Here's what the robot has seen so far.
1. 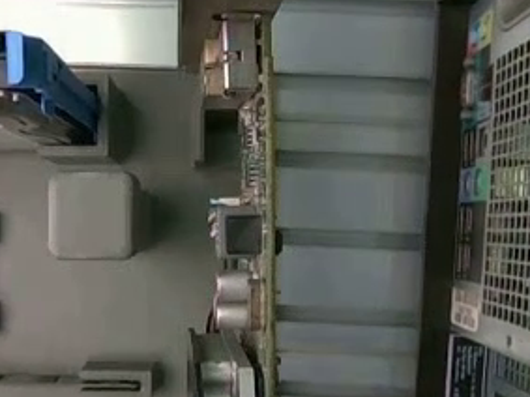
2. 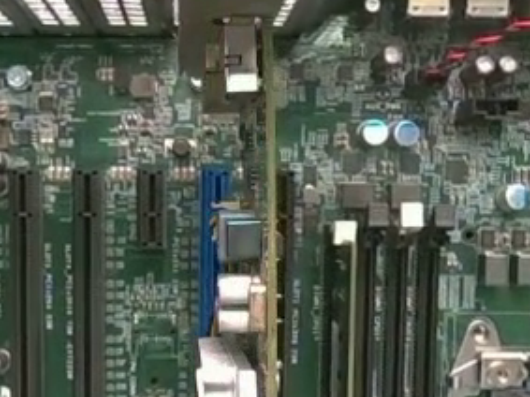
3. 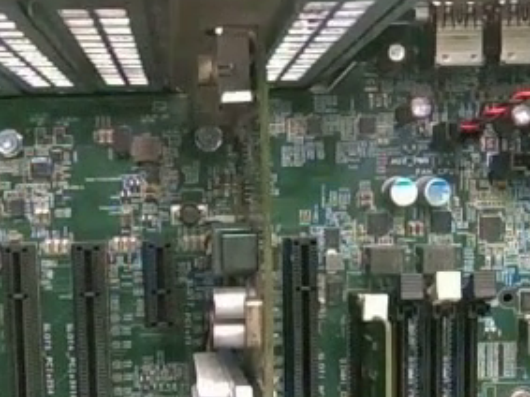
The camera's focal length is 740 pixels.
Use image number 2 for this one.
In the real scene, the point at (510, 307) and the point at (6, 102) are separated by 17.7 centimeters, point to point.
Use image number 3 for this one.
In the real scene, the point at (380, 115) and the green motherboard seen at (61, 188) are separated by 9.6 centimeters, point to point.
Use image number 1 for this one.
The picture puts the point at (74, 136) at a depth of 32.0 centimeters.
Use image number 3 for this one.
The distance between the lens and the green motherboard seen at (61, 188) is 21.2 centimeters.
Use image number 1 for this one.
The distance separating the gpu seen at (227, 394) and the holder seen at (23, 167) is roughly 26.9 centimeters.
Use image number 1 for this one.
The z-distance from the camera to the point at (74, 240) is 23.5 centimeters.
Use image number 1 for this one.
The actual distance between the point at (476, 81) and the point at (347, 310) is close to 12.7 centimeters.
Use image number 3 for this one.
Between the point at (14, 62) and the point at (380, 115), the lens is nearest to the point at (14, 62).
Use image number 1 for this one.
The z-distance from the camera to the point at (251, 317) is 14.6 centimeters.
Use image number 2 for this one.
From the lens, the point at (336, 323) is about 22.9 centimeters away.
